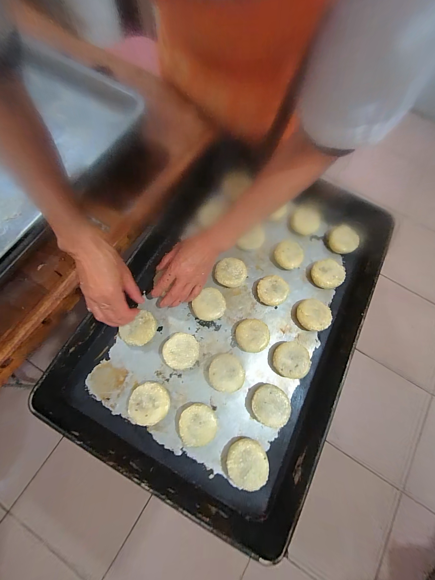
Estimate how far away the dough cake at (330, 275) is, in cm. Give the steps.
Endpoints: (309, 273), (345, 273)
Actual size: about 7.0 cm
Apparent size = 345 - 309 = 36 px
Focal length: about 220 px
Depth = focal length * actual size / apparent size = 220 * 7.0 / 36 = 42.8 cm
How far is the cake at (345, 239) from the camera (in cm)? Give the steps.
Endpoints: (326, 239), (360, 239)
Actual size: about 6.8 cm
Apparent size = 360 - 326 = 34 px
Depth = focal length * actual size / apparent size = 220 * 6.8 / 34 = 44.0 cm
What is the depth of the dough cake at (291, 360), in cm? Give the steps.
Endpoints: (271, 360), (310, 360)
Actual size: about 6.7 cm
Apparent size = 310 - 271 = 39 px
Depth = focal length * actual size / apparent size = 220 * 6.7 / 39 = 37.8 cm
